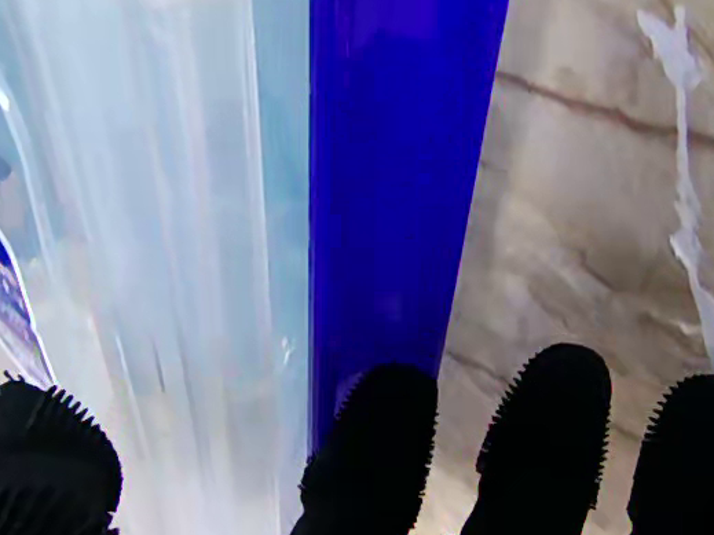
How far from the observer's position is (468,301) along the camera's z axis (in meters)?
0.168

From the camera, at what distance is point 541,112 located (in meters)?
0.135

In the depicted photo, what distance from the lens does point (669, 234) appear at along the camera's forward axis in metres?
0.125

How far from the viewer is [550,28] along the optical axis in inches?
5.02

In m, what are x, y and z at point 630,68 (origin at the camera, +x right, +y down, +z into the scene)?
(0.043, -0.030, 0.120)

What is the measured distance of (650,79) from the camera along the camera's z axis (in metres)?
0.118

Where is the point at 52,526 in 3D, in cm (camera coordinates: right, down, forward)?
(-3.4, 2.9, 8.2)

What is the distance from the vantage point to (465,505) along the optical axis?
202 mm

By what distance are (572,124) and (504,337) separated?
5.2 centimetres

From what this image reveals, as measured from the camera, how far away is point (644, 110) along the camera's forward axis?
0.396 feet

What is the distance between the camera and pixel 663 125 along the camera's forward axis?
0.390 ft

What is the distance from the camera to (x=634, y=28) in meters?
0.117

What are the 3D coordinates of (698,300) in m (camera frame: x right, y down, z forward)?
(0.058, 0.006, 0.125)
